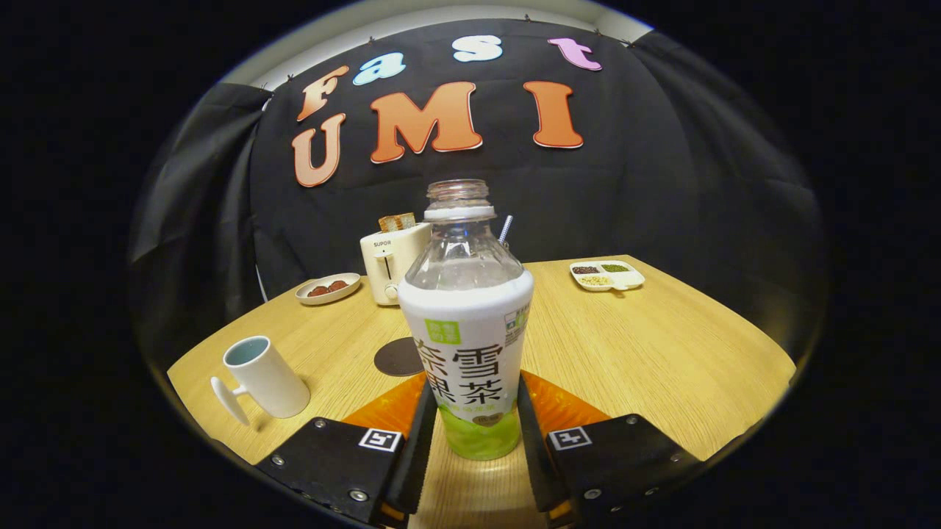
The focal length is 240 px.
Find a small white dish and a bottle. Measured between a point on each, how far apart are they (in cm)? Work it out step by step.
Small white dish: at (309, 300), depth ≈ 47.5 cm
Bottle: at (465, 287), depth ≈ 8.3 cm
Difference across the image ≈ 40.5 cm
Depth difference = 47.5 − 8.3 = 39.2 cm
Distance = √(difference across the image² + depth difference²) = √(40.5² + 39.2²) = 56.4 cm
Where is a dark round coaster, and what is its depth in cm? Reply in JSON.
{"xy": [397, 358], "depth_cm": 28.0}
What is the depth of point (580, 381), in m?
0.21
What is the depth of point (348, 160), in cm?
61.6
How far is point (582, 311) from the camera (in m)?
0.34
